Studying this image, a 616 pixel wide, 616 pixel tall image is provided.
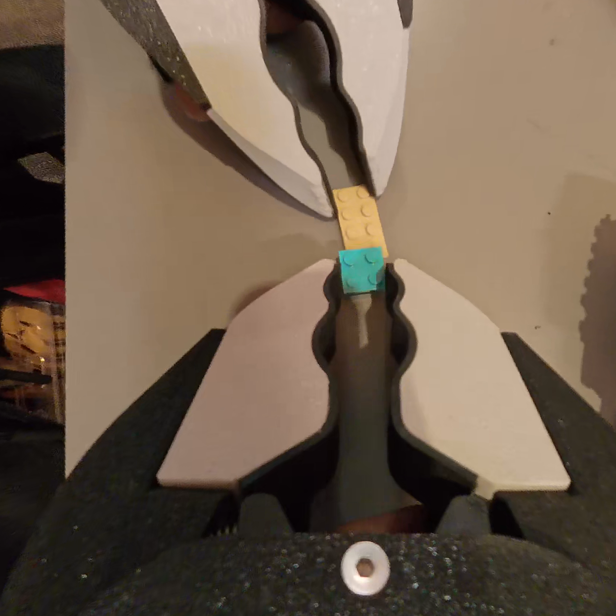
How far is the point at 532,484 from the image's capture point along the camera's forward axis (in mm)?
60

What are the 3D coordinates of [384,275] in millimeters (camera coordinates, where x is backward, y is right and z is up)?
(-139, 29, 12)

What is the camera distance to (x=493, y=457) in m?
0.064

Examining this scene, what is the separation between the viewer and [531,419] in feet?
0.228

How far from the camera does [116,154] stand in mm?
185

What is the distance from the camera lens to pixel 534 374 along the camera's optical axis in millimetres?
78

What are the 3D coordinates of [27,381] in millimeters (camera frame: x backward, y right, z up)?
(-194, -118, -31)

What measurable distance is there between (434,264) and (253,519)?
0.120 meters

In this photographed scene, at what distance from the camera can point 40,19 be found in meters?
1.339

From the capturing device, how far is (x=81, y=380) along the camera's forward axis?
0.166m

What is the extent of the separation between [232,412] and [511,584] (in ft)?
0.168

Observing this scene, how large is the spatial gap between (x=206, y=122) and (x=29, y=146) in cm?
21.5

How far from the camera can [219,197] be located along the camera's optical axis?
174 millimetres

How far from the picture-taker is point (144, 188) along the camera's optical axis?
180mm

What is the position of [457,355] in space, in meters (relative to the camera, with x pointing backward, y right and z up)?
(-0.085, 0.034, -0.010)
